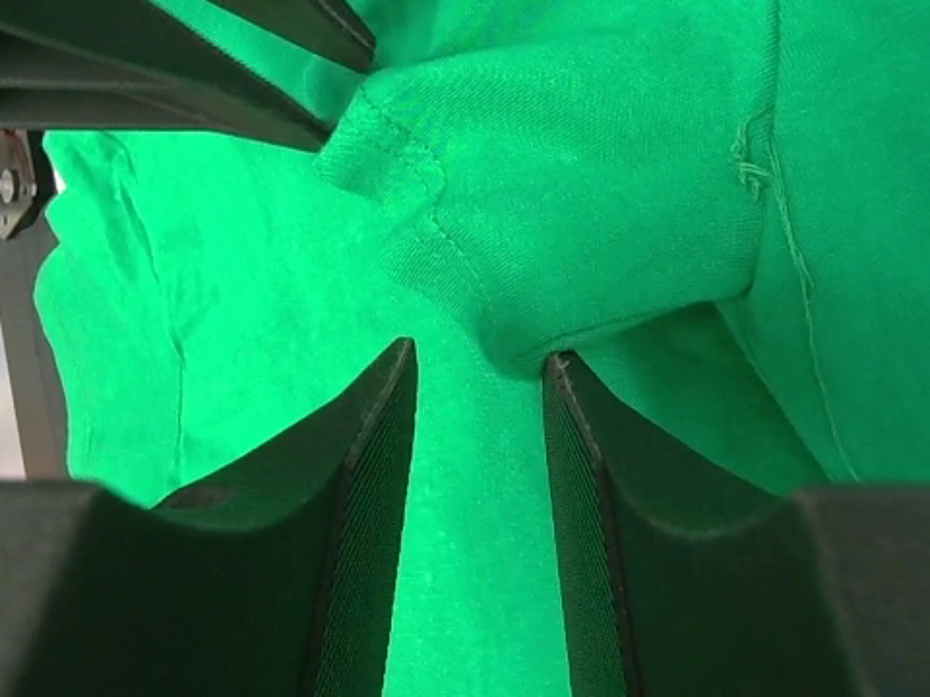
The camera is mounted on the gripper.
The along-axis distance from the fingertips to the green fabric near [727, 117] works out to 2.8 centimetres.
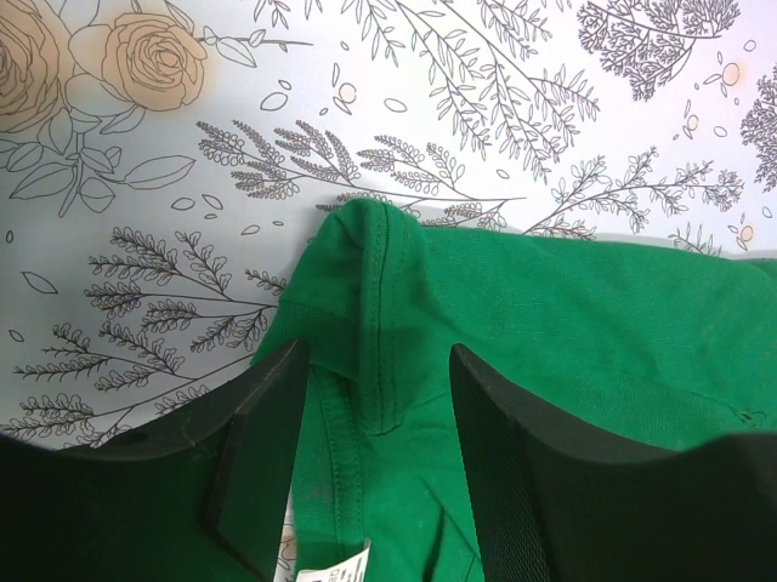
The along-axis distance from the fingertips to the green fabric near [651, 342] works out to 3.3 centimetres.
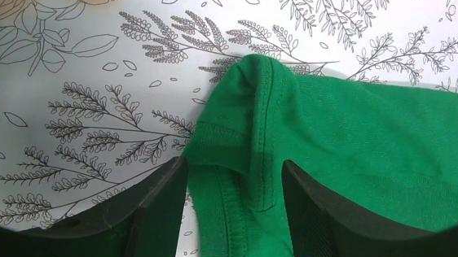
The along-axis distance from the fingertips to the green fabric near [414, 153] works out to 3.4 centimetres.
